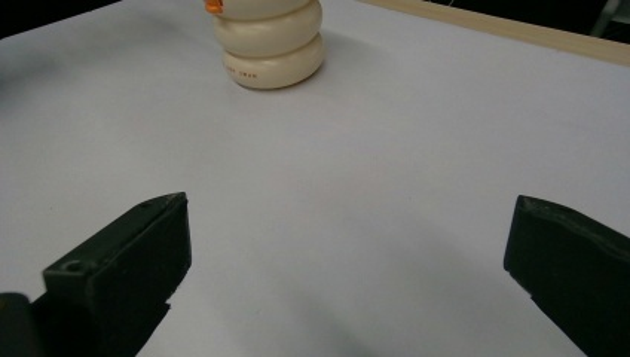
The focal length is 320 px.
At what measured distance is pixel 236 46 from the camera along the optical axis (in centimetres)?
27.9

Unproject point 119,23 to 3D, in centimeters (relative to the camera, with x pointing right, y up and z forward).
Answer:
(-29.5, 23.5, 48.4)

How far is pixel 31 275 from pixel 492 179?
29.9cm

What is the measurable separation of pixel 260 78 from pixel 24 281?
0.737ft

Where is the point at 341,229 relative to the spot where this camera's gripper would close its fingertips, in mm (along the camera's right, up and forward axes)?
(7, -25, 86)

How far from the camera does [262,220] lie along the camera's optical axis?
0.686 ft

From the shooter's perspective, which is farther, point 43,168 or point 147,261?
point 43,168

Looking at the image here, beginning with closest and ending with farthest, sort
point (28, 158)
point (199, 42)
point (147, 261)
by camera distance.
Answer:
point (147, 261), point (28, 158), point (199, 42)

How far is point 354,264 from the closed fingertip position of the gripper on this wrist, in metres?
0.082

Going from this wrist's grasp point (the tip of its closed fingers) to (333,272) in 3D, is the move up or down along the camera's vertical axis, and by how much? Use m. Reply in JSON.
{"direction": "down", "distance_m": 0.046}

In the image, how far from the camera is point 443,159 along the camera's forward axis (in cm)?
22.7

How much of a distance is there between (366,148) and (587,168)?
5.64 inches

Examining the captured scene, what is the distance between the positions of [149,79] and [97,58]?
11.5cm

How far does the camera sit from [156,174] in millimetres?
249

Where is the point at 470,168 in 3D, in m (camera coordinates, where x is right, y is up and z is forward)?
(0.106, 0.006, 0.218)

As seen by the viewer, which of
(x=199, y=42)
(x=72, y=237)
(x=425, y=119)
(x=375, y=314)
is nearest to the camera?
(x=375, y=314)

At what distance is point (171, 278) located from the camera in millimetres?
75

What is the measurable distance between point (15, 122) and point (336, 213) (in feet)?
1.124

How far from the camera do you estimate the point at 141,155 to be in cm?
26.7

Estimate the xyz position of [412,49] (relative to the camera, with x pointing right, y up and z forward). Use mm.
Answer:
(102, 134, 337)

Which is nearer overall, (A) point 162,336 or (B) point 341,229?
(A) point 162,336

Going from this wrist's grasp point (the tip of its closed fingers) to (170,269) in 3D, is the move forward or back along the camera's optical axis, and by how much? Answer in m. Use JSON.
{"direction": "back", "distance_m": 0.038}

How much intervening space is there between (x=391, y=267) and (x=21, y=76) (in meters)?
0.484

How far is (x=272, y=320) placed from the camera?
16.6 centimetres

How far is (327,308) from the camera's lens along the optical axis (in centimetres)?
16.7

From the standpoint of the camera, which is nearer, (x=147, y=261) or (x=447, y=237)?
(x=147, y=261)

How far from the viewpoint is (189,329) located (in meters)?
0.167
